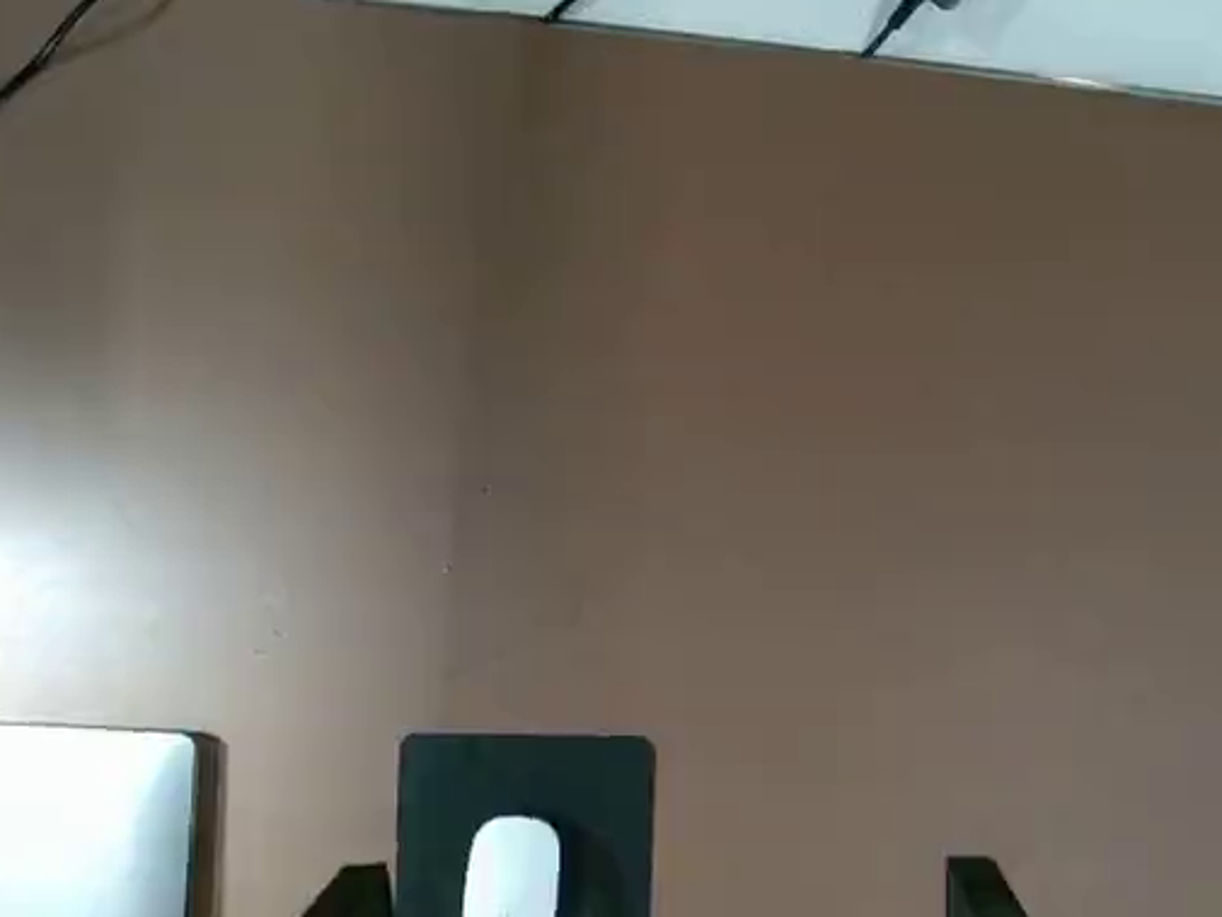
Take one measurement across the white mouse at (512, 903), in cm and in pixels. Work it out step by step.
Real size ≈ 5.8 cm
Edges: (463, 900), (557, 906)
Size in the image = √((557 − 463)² + (906 − 900)²) = 94 px
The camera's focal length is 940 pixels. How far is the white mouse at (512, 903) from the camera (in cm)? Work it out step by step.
Depth = focal length × real size ÷ size in the image = 940 × 5.8 ÷ 94 = 58.0 cm
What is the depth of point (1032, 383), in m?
0.634
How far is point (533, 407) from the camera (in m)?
0.607
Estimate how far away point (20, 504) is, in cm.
58.1
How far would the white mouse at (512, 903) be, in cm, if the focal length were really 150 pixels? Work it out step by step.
Depth = focal length × real size ÷ size in the image = 150 × 5.8 ÷ 94 = 9.3 cm
